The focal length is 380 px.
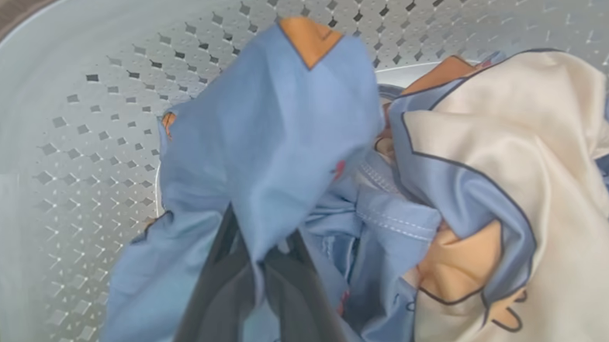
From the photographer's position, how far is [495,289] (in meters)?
0.135

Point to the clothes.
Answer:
(268, 119)

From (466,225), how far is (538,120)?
0.149 feet

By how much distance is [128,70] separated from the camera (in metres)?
0.150

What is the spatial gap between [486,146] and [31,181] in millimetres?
171

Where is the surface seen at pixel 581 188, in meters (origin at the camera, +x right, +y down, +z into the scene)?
(0.090, 0.006, 0.137)

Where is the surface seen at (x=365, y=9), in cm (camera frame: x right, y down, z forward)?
(2.4, -6.6, 15.9)

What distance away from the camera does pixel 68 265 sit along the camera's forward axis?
16.0cm

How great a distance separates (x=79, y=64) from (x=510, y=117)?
0.517 ft

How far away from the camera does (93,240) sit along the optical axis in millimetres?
174

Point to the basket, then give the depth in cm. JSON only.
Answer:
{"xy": [12, 95], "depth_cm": 12.2}

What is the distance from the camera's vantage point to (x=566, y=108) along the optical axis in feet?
0.460

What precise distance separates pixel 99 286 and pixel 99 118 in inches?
3.24

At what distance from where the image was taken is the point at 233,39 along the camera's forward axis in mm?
160

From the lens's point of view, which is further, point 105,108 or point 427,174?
point 105,108

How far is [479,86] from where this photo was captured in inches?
5.58

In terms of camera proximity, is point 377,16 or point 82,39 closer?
point 82,39

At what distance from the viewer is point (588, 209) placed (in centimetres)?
13.5
